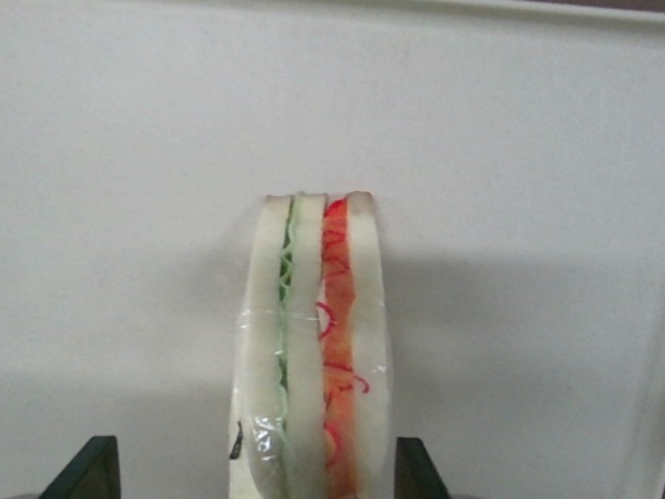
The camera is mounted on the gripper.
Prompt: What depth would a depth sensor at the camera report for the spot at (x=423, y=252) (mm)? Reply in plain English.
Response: 232mm from the camera.

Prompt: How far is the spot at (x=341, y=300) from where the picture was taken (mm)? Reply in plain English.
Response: Roughly 176mm from the viewpoint.

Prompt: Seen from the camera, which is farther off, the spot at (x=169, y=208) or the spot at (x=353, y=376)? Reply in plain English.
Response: The spot at (x=169, y=208) is the more distant one.

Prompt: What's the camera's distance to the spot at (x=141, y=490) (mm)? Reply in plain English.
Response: Around 242mm.

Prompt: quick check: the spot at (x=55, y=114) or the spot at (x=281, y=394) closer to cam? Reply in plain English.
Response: The spot at (x=281, y=394).

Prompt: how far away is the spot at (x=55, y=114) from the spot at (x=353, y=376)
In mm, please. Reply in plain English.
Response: Estimated: 164mm.

